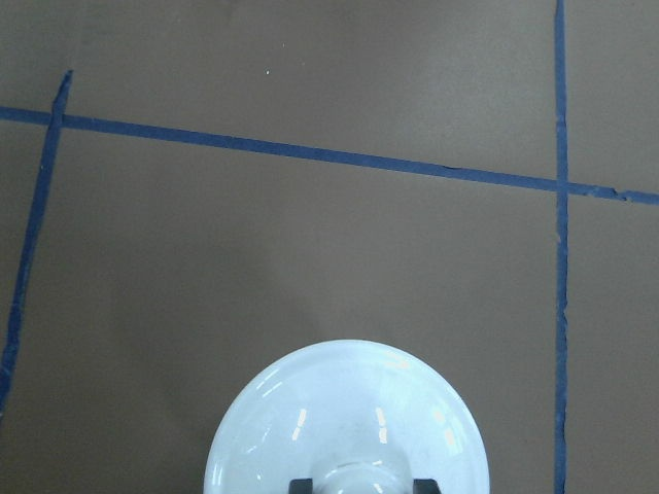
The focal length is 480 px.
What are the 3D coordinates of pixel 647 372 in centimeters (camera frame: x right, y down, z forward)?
(25.2, 9.8, 37.8)

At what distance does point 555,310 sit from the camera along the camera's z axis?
14.81 inches

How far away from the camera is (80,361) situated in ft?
1.066

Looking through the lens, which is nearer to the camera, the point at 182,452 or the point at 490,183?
the point at 182,452

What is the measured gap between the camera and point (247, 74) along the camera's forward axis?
1.225 ft

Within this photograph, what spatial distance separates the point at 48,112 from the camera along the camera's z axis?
348mm

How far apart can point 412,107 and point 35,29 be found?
29.3 centimetres

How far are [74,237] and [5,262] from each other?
0.048m

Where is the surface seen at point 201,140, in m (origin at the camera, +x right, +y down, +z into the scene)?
(-0.096, -0.082, 0.360)

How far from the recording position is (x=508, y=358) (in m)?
0.365

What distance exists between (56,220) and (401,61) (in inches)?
11.44

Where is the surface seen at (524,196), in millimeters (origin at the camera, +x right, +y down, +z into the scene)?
(158, -43, 388)

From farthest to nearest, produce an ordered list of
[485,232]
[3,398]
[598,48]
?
[598,48] > [485,232] > [3,398]

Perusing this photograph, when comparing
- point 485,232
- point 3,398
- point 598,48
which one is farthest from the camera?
point 598,48

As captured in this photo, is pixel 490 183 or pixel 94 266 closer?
pixel 94 266

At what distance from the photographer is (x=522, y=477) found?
352mm

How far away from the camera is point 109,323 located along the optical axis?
1.086 feet

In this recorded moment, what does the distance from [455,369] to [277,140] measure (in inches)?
8.68

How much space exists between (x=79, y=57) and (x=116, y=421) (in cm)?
26.7

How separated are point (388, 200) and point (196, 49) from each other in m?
0.190

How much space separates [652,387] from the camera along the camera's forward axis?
1.235ft

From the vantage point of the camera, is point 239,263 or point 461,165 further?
point 461,165

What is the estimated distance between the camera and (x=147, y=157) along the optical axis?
0.353 m
